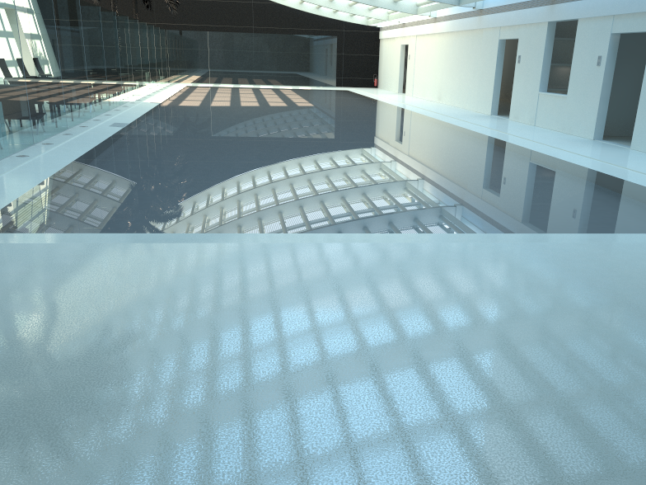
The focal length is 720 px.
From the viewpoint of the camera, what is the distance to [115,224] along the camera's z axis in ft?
24.8

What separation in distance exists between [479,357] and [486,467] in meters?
1.26

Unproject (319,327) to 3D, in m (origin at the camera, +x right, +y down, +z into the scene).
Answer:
(-0.02, 0.54, 4.62)

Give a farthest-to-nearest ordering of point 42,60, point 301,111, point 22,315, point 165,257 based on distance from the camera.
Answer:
point 301,111 → point 42,60 → point 165,257 → point 22,315

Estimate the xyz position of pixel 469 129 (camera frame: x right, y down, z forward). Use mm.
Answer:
(3886, -2935, 19849)

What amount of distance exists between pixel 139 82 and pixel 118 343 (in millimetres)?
26052

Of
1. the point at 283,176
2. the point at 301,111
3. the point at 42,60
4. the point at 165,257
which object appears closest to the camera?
the point at 165,257

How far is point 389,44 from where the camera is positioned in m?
41.5

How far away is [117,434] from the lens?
3177 mm

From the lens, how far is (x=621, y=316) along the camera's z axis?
4.97 m

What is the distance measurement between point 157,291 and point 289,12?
40085 mm

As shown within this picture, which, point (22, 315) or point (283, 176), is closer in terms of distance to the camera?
point (22, 315)

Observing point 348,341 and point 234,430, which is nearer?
point 234,430

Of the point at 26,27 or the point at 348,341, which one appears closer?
the point at 348,341

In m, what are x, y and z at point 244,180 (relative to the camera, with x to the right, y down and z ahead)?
(-1.12, -0.85, 10.58)

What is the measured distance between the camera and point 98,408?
11.2ft

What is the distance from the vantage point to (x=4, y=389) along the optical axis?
361cm

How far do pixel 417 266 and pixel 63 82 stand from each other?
12319mm

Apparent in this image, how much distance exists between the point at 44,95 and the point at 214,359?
1188 centimetres

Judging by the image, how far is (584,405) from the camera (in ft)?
11.7

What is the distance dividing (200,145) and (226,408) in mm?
11507

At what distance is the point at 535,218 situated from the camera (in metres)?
8.44

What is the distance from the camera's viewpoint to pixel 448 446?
10.2 feet
